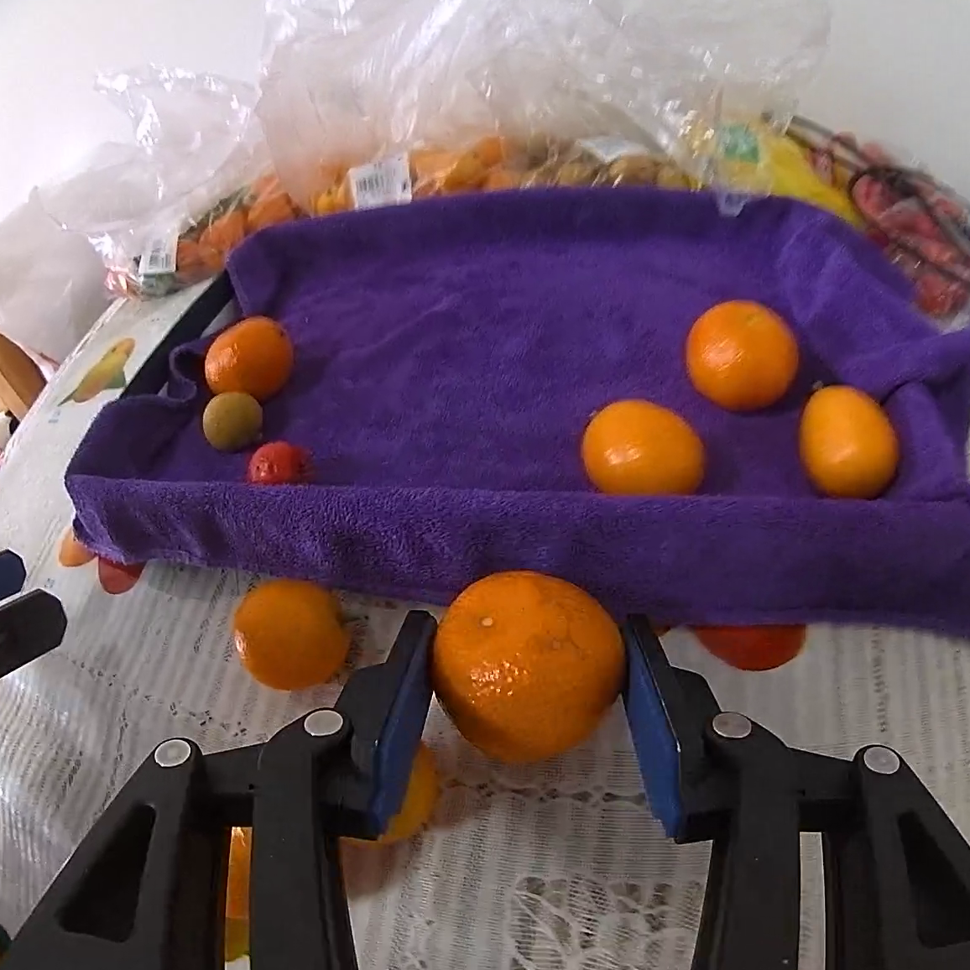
Prompt: open gripper how much for the orange fruit at pixel column 529, row 656? Reply in plain English.
Response: In reality, the orange fruit at pixel column 529, row 656 is 0.037 meters wide.

Prompt: Which has the larger depth value, the orange fruit at pixel column 529, row 656 or the purple towel? Reply in plain English.
Response: Out of the orange fruit at pixel column 529, row 656 and the purple towel, the one further from the camera is the purple towel.

Prompt: Find the distance between the stray red fruit at pixel column 277, row 463 and the camera. Reply in plain English.
Response: The stray red fruit at pixel column 277, row 463 is at a depth of 0.158 meters.

